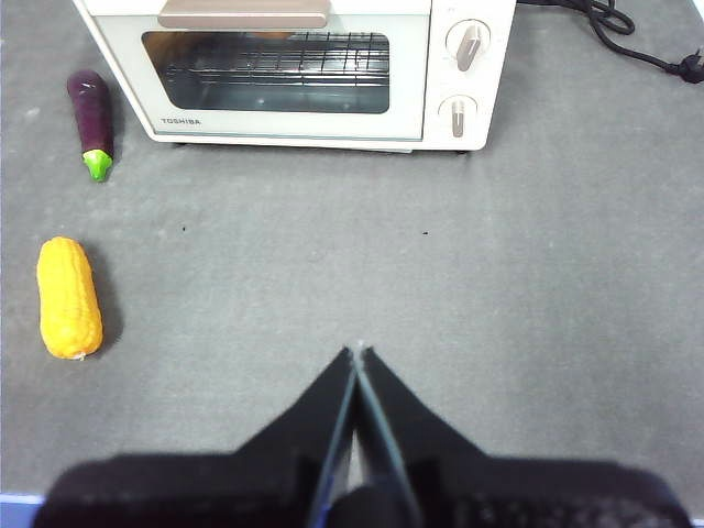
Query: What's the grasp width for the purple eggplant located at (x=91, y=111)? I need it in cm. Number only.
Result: 4
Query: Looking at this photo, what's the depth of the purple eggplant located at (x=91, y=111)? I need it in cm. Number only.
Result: 57
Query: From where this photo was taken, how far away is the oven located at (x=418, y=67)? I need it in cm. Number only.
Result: 44
